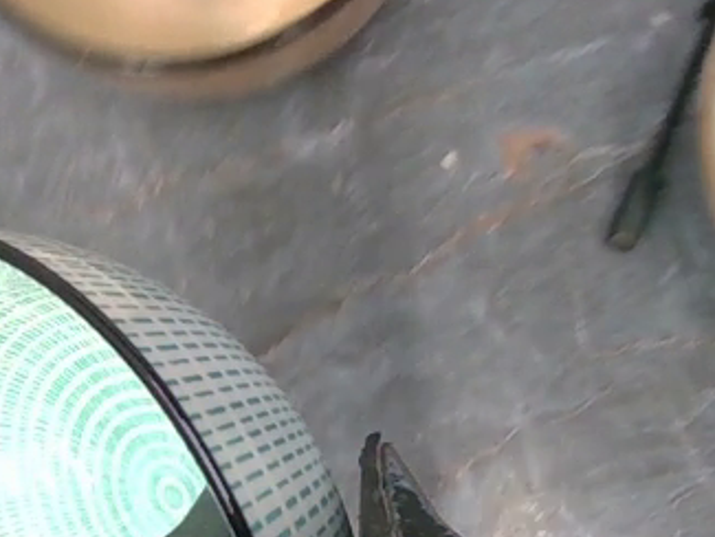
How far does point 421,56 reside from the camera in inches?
11.27

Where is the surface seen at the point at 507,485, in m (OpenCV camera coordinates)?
(0.041, 0.060, 0.259)

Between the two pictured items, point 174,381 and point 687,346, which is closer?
point 174,381

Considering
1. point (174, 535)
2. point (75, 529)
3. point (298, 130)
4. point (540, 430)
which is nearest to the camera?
point (174, 535)

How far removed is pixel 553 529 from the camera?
25.6cm

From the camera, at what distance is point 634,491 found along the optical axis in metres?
0.257

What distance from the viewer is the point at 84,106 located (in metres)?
0.291

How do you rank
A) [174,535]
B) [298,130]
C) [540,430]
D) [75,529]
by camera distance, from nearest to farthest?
[174,535], [75,529], [540,430], [298,130]

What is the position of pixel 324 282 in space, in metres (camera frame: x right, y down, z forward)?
(-0.010, 0.005, 0.274)

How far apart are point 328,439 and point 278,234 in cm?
6.1

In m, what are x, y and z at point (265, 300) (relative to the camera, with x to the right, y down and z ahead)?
(-0.027, 0.010, 0.275)

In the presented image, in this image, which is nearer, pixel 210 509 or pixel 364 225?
pixel 210 509

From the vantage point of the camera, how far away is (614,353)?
26.5cm

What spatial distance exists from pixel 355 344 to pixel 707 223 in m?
0.104

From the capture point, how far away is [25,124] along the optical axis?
29.1 centimetres

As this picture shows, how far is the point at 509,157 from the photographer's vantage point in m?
0.278

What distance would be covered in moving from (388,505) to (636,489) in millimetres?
166

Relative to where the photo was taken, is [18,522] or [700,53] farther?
[700,53]

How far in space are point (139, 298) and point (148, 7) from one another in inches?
7.50

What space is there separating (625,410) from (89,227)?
163mm

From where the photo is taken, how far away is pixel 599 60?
282 mm

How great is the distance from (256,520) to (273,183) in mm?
191

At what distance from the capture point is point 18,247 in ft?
0.373
